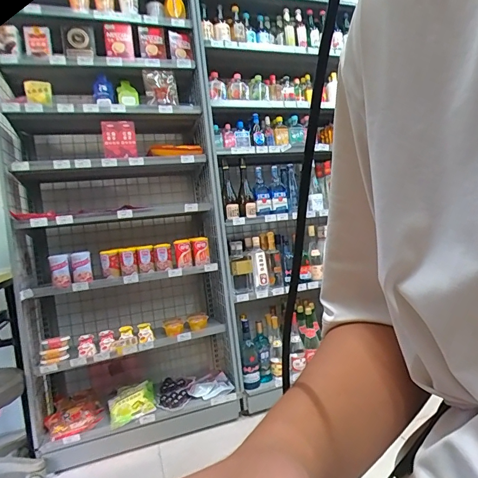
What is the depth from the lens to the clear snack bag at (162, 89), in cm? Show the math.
Edge pixels: (144, 87), (177, 87)
True span across the line of sight ≈ 13.5 cm
Span in the image = 177 - 144 = 33 px
Focal length ≈ 370 px
Distance from the camera = focal length × true span / span in the image = 370 × 13.5 / 33 = 151.4 cm
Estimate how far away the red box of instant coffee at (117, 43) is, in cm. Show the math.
Edge pixels: (119, 23), (119, 58)
True span across the line of sight ≈ 13.7 cm
Span in the image = 58 - 23 = 35 px
Distance from the camera = focal length × true span / span in the image = 370 × 13.7 / 35 = 144.8 cm
